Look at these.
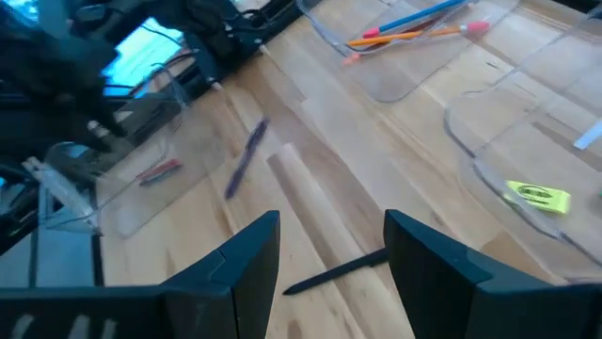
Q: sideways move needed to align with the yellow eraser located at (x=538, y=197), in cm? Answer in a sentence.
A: Relative to the jaws, the side-to-side position of the yellow eraser located at (x=538, y=197) is 21.0cm right.
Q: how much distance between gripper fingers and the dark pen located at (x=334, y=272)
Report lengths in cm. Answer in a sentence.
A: The gap between the jaw tips and the dark pen located at (x=334, y=272) is about 24.3cm.
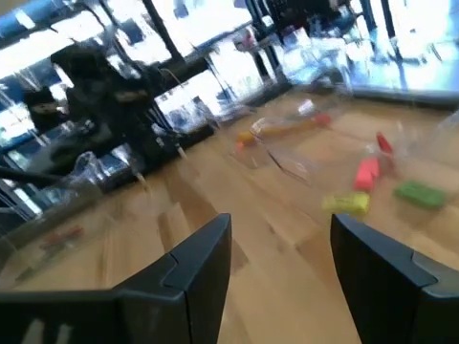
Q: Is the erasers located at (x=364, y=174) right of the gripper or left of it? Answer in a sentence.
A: The lateral correction needed for the erasers located at (x=364, y=174) is to the right.
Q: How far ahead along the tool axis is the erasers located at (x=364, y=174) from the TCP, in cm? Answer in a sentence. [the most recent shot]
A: Along where the gripper points, the separation between its tips and the erasers located at (x=364, y=174) is 24.7cm.
